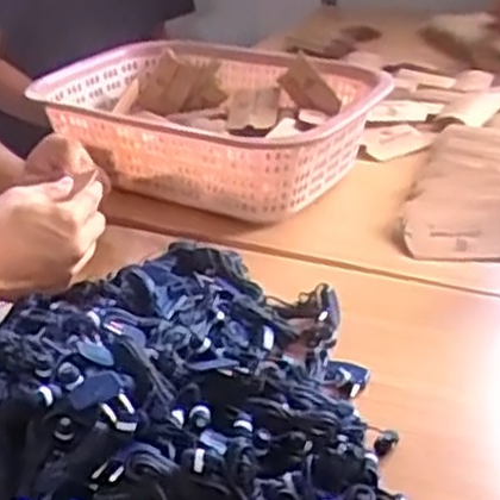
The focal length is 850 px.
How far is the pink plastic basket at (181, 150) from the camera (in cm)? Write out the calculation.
Endpoints: (25, 95), (359, 144)
Actual size ≈ 37.2 cm
Size in the image = √((359 - 25)² + (144 - 95)²) = 338 px
Distance = focal length · actual size / size in the image = 850 · 37.2 / 338 = 93.6 cm
